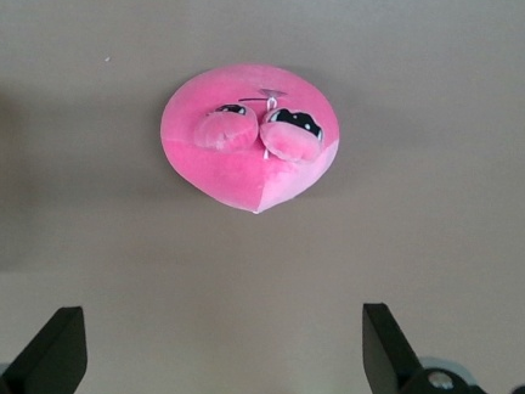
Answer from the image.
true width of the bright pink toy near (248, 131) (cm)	16.8
